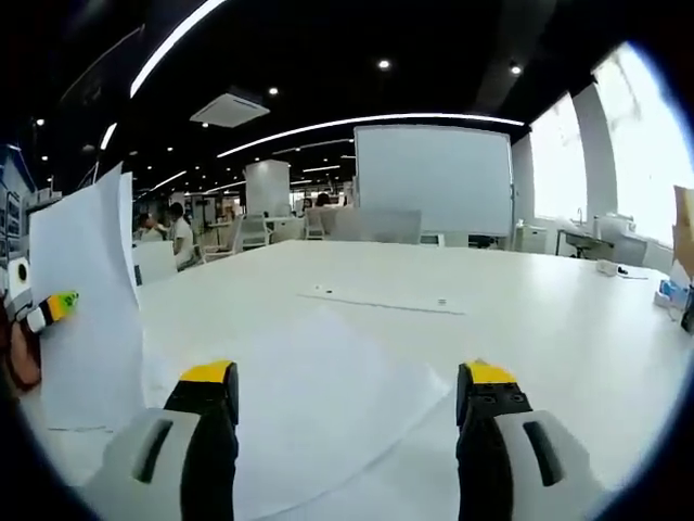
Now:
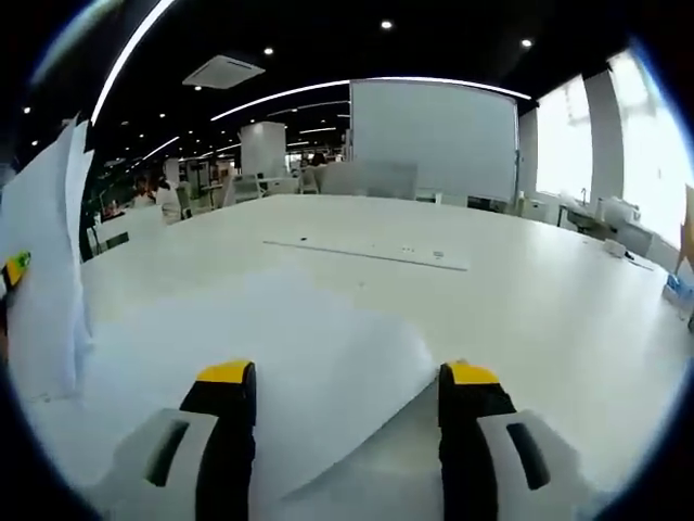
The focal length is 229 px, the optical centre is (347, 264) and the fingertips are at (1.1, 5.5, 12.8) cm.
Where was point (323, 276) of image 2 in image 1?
[354, 324]
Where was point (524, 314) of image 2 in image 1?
[531, 345]
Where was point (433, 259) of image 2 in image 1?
[439, 306]
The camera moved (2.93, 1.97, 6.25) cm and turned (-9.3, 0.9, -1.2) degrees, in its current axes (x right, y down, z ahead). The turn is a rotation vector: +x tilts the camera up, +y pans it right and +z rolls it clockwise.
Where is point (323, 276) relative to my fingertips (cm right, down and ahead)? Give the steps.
In image 1: (354, 324)
Lens distortion: small
Corrected for the turn = (354, 324) rotated by (9.3, -0.9, 1.2) degrees = (349, 286)
Shift in x = 349 - 323 = 26 px
Pixels from centre = 349 - 347 = 2 px
Depth = (focal length * move right - pixels from centre * move ahead) / shift = (229 * 2.93 - 2 * 6.25) / 26 = (670.97 - 12.5) / 26 = 658.47 / 26 = 25.3 cm
Right of the camera = (x - centre x) * depth / focal length = (323 - 347) * 25.3 / 229 = -2.7 cm
Down from the camera = (y - centre y) * depth / focal length = (276 - 264) * 25.3 / 229 = 1.3 cm
From the fingertips = (right, down, depth) - fingertips = (-2.7, 1.3, 25.3) - (1.1, 5.5, 12.8) = (-3.8, -4.2, 12.5) cm
Between the fingers? no
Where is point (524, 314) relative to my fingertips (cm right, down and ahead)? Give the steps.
In image 1: (531, 345)
Lens distortion: too large to triangulate
Depth: about 16.4 cm
Right of the camera: about 16.6 cm
Down from the camera: about 4.7 cm
From the fingertips = (right, down, depth) - fingertips = (16.6, 4.7, 16.4) - (1.1, 5.5, 12.8) = (15.5, -0.8, 3.6) cm
Between the fingers? no
